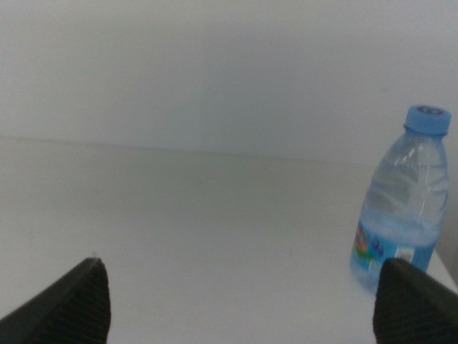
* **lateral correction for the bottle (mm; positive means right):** 144
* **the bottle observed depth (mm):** 356
